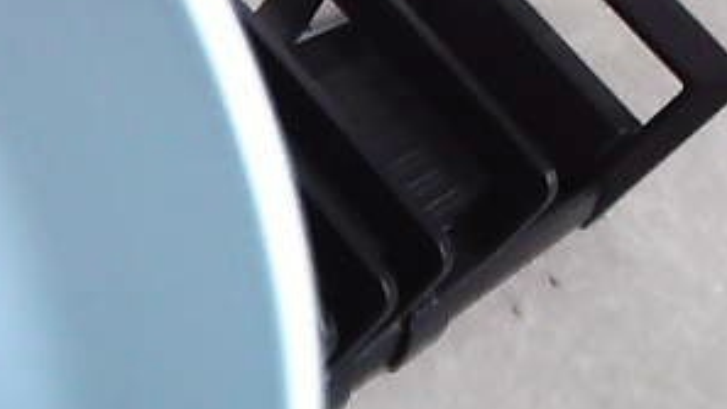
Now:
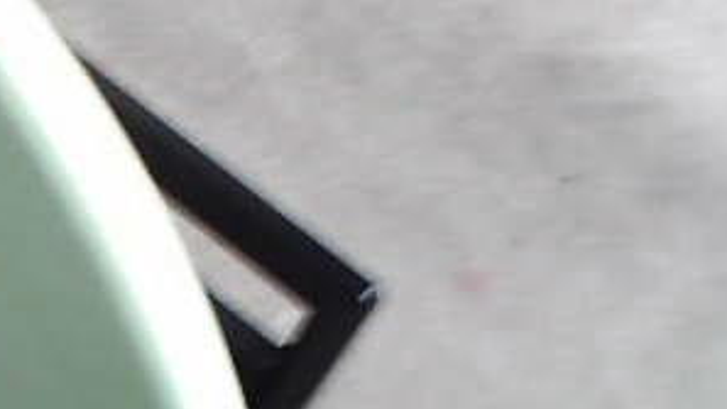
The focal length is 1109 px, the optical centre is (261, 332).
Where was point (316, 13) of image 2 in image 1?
out of view
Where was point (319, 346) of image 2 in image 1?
[686, 115]
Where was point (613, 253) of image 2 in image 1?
out of view
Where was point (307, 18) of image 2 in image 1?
out of view
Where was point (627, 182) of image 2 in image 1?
out of view
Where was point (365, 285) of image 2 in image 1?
out of view
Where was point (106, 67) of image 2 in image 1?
out of view
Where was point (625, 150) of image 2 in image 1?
out of view
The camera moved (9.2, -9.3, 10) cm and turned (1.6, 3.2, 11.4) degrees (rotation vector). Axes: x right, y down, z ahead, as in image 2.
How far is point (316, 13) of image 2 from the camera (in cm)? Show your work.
Match in image 1: out of view, so can't triangulate
Depth by eye ≈ 47.7 cm
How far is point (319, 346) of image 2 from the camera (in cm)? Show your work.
Match in image 1: (686, 115)
Lens distortion: small
Corrected for the turn = (686, 115) rotated by (-1.6, -3.2, -11.4) degrees = (568, 79)
Parallax in y = 79 - 346 = -267 px
Pixels from centre = 79 - 332 = -253 px
Depth = (focal length × move down - pixels from centre × move ahead) / parallax = (1109 × (-9.3) - (-253) × 10) / (-267) = (-10313.7 - (-2530)) / (-267) = -7783.7 / (-267) = 29.2 cm
